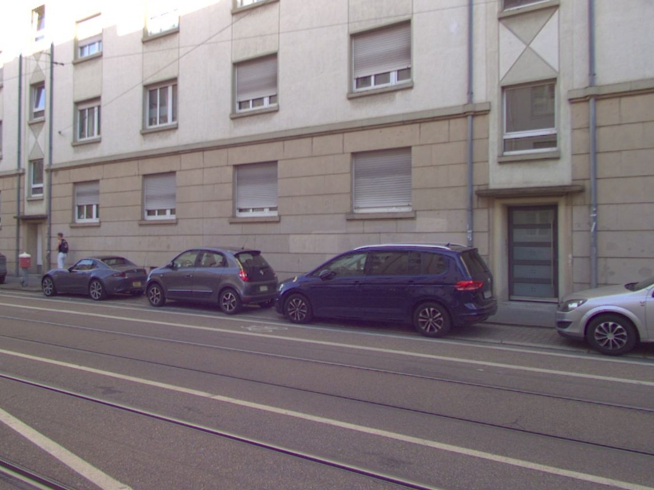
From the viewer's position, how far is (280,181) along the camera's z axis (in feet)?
55.9

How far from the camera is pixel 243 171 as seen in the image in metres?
17.9

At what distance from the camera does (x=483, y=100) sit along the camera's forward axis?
14317 mm

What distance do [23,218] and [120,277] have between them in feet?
34.9

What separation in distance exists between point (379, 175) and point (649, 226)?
6.00 m

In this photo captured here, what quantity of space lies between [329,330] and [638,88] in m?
7.91

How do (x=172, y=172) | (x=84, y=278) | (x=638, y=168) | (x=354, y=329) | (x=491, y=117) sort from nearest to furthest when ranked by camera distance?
(x=354, y=329), (x=638, y=168), (x=491, y=117), (x=84, y=278), (x=172, y=172)

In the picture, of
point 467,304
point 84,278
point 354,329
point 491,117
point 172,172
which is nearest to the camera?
point 467,304

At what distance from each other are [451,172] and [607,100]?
3422 millimetres

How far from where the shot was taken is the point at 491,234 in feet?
46.8

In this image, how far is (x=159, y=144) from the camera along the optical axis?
64.2 feet

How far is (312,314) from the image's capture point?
1199 cm

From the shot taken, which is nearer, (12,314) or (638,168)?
(12,314)

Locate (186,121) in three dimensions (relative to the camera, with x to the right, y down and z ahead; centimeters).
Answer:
(-476, -409, 1893)

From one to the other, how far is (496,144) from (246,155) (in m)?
7.24

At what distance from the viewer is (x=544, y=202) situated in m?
13.8

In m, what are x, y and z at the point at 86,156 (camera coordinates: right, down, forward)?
(-9.49, -3.41, 21.50)

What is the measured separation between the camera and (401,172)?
1548 centimetres

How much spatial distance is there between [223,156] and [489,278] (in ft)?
32.9

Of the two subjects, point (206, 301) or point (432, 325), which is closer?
point (432, 325)

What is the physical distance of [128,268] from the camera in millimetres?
16067

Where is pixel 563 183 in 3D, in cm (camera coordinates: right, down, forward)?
(507, -133, 1357)

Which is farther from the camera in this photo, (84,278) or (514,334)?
(84,278)
